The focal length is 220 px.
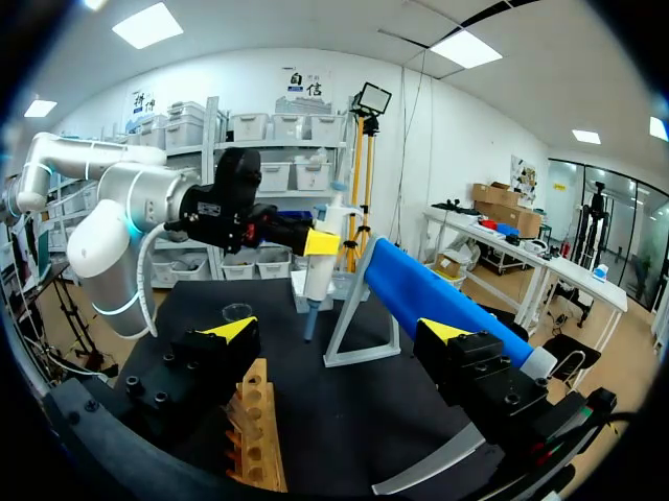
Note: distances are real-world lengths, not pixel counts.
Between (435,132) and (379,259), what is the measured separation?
9.369 feet

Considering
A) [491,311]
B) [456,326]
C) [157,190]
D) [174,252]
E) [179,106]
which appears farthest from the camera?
[174,252]

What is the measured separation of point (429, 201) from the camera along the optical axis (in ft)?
8.91

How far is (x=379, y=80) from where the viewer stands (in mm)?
2051

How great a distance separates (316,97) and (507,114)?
11.053 ft

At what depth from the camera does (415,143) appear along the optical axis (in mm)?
2411

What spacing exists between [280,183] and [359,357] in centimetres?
149.6

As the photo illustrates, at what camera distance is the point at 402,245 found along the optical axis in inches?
111.09

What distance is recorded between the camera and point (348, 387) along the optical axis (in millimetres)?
344

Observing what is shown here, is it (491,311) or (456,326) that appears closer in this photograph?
(456,326)

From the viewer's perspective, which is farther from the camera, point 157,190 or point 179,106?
point 179,106

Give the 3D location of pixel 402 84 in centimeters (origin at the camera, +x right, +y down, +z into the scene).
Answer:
(78.8, -197.9, 211.6)

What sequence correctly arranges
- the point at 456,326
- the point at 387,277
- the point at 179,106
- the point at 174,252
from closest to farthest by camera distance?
the point at 456,326 < the point at 387,277 < the point at 179,106 < the point at 174,252

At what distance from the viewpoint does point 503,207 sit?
2383 mm

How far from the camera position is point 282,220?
0.782ft

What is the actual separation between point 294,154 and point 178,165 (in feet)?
4.03

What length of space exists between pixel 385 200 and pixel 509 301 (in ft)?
5.84

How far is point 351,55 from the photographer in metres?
1.87

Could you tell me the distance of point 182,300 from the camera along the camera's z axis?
542 millimetres

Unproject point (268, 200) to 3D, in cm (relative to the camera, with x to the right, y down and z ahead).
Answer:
(-74.8, -45.6, 221.6)

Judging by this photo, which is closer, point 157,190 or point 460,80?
point 157,190

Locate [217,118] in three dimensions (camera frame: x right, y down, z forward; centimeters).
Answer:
(-105.8, -109.8, 148.4)

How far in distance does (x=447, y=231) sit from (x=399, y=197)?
98.7cm
